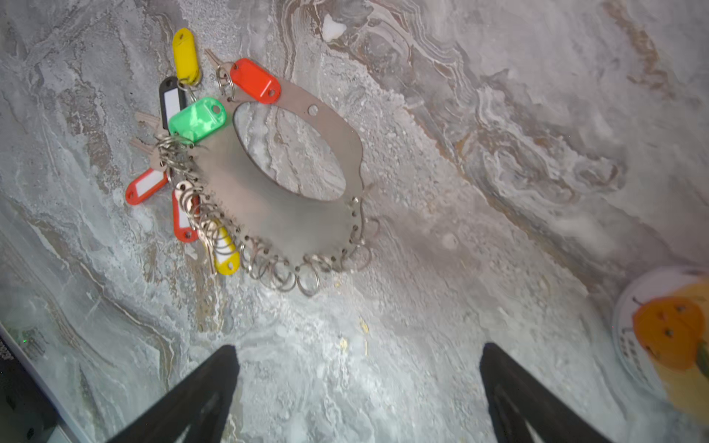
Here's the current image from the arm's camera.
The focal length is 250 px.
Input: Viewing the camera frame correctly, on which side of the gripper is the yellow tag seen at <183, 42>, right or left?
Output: left
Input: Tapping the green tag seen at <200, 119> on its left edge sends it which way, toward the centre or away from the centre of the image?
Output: toward the centre
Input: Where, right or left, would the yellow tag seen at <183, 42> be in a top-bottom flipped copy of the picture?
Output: left
